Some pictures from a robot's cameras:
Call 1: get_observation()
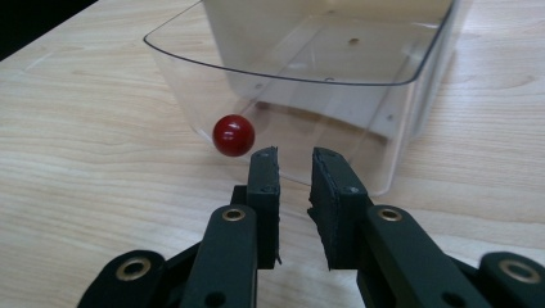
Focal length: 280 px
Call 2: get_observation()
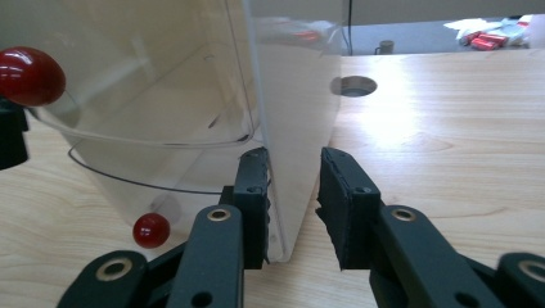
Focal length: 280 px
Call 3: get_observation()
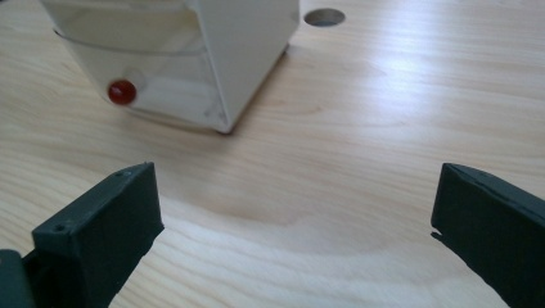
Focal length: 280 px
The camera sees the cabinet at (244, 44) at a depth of 8.3 inches.
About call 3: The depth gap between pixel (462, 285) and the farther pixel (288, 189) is 1.8 inches.
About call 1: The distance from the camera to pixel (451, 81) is 7.7 inches.
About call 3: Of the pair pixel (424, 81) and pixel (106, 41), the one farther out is pixel (424, 81).
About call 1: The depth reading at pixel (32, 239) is 6.7 inches.
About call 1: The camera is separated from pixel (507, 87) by 7.1 inches.
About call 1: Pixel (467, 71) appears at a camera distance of 7.9 inches.
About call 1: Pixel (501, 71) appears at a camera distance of 7.6 inches.
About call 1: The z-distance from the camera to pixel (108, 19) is 16.7 inches.
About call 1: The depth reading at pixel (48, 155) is 8.8 inches.
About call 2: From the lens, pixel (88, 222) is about 8.8 inches away.
